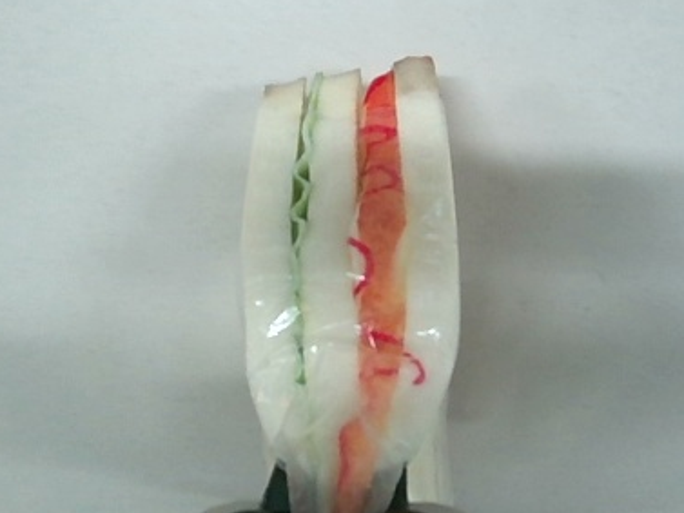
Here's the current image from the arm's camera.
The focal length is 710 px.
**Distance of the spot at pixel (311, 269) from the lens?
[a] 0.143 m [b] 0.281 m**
[a]

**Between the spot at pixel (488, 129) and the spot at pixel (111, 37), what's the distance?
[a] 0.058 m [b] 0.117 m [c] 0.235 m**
[b]

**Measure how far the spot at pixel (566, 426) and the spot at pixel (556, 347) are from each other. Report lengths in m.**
0.031 m

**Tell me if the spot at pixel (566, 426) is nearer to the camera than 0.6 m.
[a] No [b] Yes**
[b]

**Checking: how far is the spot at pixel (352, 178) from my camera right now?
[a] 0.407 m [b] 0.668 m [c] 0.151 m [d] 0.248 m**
[c]

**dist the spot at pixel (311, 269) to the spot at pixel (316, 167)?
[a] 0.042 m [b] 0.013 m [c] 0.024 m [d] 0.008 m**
[c]

